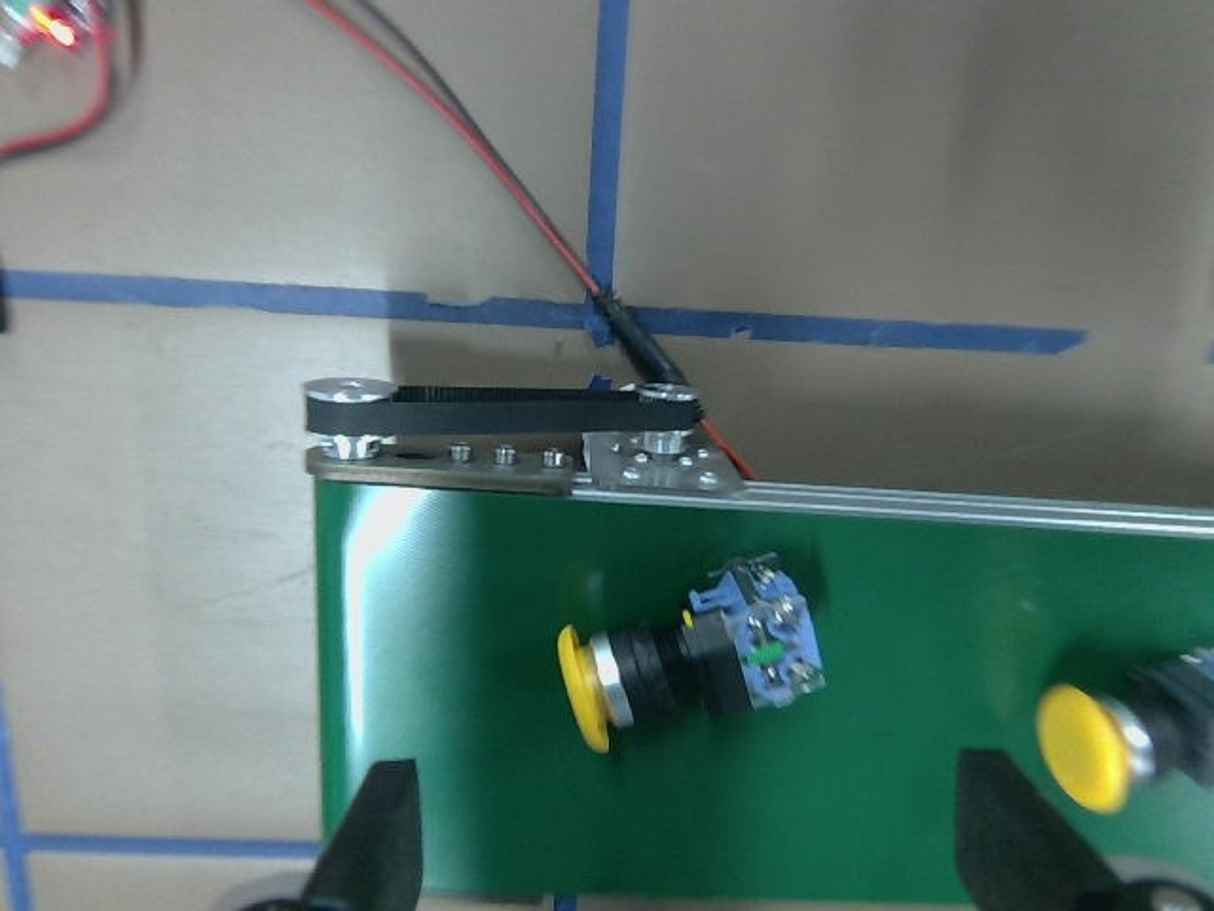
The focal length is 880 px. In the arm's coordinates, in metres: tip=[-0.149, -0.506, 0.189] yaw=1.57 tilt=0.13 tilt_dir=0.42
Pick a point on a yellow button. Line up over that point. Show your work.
Yellow button: pixel (1085, 750)
Spot straight below the gripper: (634, 557)
Gap right in the image ≈ 0.142 m
Gap up in the image ≈ -0.064 m
Image right, in the arm's axes = (cos(yaw), sin(yaw)) = (cos(1.57), sin(1.57)) = (0.001, 1.000)
Image up, in the arm's axes = (-sin(yaw), cos(yaw)) = (-1.000, 0.001)
Move = gap right × image right + gap up × image up = 0.142 × (0.001, 1.000) + (-0.064) × (-1.000, 0.001) = (0.064, 0.142) m
New position = tip + move = (-0.149, -0.506) + (0.064, 0.142) = (-0.085, -0.364) m
Length of the move = √(0.064² + 0.142²) = 0.156 m
Lined up already (within 0.02 m)? 0.156 ≥ 0.02, so no
